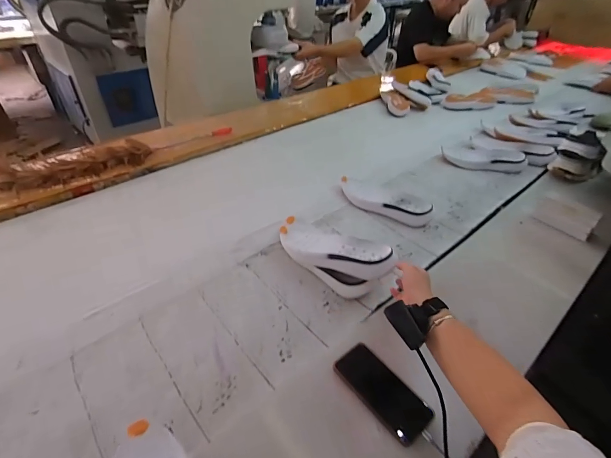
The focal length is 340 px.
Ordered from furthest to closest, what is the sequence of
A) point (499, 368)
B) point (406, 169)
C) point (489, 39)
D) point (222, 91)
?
point (489, 39)
point (222, 91)
point (406, 169)
point (499, 368)

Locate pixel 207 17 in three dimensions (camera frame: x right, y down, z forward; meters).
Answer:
(-0.378, -0.819, 1.327)

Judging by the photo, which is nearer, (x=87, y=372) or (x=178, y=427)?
(x=178, y=427)

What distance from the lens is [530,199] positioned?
896 mm

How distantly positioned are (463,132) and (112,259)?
120.9 centimetres

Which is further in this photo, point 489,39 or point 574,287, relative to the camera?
point 489,39

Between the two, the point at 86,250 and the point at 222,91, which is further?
the point at 222,91

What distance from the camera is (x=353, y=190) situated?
1.014 metres

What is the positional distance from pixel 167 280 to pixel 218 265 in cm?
11.4

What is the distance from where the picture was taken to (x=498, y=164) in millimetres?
1070

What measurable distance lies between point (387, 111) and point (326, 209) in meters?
0.693

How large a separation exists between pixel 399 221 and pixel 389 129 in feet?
1.764

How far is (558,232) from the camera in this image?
0.829 metres

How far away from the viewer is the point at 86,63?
2077 mm

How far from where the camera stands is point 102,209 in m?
0.957

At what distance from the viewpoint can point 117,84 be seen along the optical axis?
218.9 centimetres

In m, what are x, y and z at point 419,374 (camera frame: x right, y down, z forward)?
(0.187, 0.239, 0.561)

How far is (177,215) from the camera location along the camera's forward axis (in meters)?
0.947

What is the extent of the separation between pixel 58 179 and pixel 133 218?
10.20 inches

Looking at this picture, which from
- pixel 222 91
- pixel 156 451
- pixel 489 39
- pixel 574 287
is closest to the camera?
pixel 156 451

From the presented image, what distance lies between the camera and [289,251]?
799mm

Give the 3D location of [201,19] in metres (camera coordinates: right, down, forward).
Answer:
(-0.401, -0.814, 1.328)

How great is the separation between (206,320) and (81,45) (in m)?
2.146
